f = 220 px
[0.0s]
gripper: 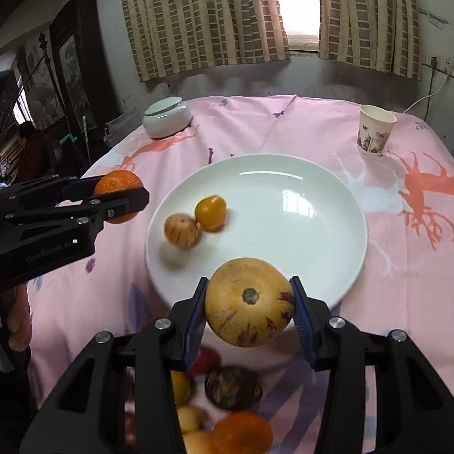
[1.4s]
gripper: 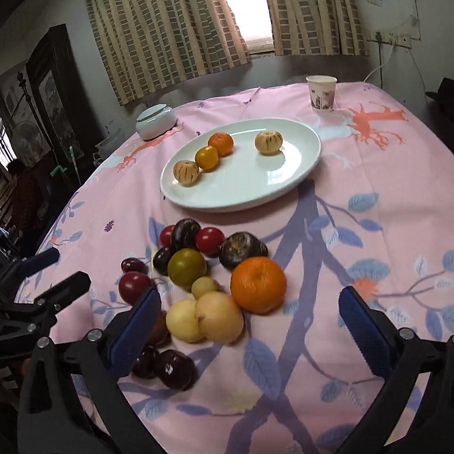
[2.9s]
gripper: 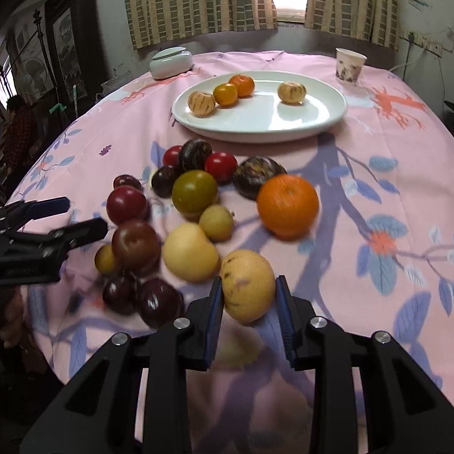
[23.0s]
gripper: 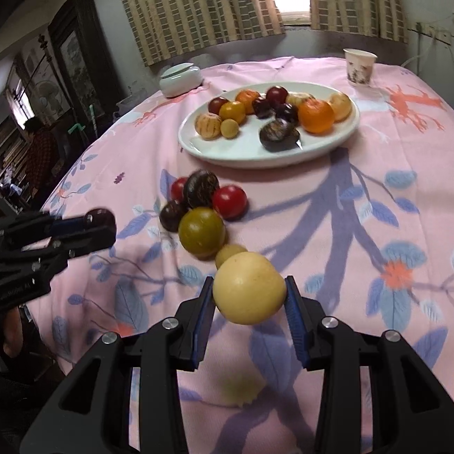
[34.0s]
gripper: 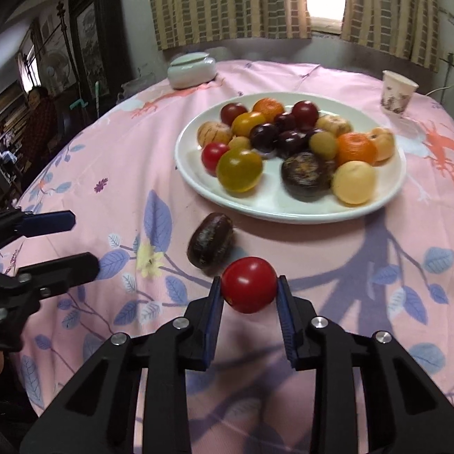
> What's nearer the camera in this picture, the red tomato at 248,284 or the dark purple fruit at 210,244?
The red tomato.
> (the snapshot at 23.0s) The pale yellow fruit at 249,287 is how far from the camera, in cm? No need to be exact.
About 10 centimeters.
